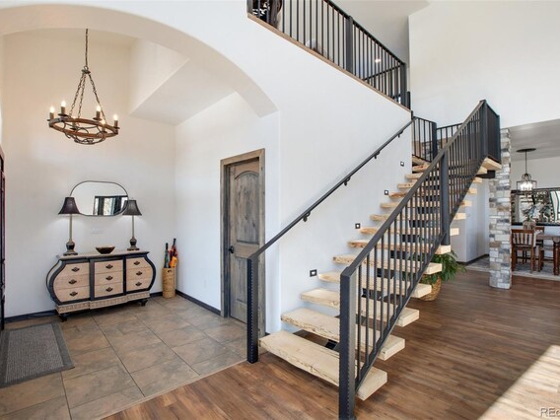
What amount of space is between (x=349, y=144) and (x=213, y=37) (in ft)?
7.09

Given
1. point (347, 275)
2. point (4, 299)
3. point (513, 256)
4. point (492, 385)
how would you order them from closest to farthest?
point (347, 275) < point (492, 385) < point (4, 299) < point (513, 256)

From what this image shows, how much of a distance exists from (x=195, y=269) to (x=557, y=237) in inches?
305

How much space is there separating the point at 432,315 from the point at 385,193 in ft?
6.15

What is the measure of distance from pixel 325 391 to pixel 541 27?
6845 mm

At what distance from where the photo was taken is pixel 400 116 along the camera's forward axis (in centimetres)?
525

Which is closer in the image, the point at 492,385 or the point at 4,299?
the point at 492,385

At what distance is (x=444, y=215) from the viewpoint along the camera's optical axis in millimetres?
3171

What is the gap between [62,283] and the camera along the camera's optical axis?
13.4ft

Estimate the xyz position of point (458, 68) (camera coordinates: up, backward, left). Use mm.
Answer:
(2918, -6179, -3694)

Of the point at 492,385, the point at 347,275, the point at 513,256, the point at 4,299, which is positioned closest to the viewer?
the point at 347,275

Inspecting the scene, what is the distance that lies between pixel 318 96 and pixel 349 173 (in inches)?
41.6

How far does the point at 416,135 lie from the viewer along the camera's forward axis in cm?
670

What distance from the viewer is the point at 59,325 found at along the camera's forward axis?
155 inches

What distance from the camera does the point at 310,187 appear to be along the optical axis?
3.47 meters

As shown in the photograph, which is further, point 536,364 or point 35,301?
point 35,301

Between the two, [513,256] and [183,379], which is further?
[513,256]

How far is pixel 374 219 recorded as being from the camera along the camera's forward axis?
4371 millimetres

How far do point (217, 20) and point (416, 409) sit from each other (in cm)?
344

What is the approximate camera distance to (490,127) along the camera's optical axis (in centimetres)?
519

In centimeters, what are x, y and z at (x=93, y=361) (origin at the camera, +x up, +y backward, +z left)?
(-145, -296, 178)

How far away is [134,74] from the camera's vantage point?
15.9 ft

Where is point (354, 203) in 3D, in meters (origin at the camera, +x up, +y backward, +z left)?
(0.09, -4.12, -1.02)
